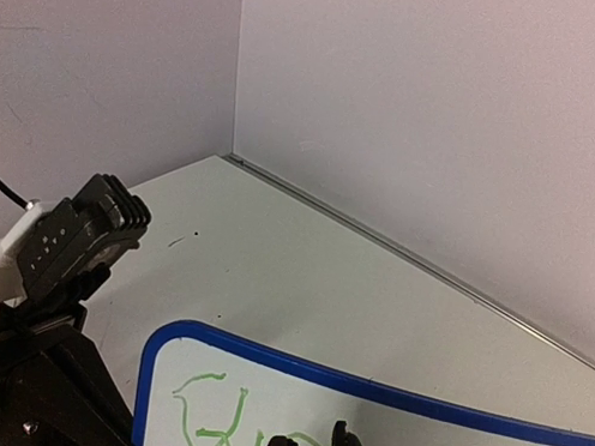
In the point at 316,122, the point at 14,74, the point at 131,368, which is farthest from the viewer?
the point at 316,122

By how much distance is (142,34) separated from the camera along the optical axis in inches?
19.32

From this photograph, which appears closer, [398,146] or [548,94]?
[548,94]

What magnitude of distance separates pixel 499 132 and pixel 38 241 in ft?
1.420

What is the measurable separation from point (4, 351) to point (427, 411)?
16.5cm

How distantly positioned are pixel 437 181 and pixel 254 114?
0.321 metres

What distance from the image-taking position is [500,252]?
0.459 meters

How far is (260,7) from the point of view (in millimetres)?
563

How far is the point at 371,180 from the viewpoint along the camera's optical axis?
0.553 m

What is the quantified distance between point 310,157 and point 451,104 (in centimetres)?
23.8

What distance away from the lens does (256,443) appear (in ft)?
0.449

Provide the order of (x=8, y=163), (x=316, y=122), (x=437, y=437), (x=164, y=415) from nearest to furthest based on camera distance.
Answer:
1. (x=437, y=437)
2. (x=164, y=415)
3. (x=8, y=163)
4. (x=316, y=122)

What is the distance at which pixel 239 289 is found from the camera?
442mm

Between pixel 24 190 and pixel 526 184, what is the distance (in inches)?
24.02

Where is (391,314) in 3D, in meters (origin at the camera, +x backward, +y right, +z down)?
(-0.435, 0.103, 0.100)

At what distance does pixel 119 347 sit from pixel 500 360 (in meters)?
0.393

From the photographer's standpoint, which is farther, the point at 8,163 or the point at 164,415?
the point at 8,163

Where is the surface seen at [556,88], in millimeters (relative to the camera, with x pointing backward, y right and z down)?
(-347, 259, -140)

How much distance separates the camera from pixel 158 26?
50.4 centimetres

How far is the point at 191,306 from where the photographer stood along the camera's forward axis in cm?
41.4

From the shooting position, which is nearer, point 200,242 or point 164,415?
point 164,415

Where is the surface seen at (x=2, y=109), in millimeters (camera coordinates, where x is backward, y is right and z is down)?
(-393, -348, -138)

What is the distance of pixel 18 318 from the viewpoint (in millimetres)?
152
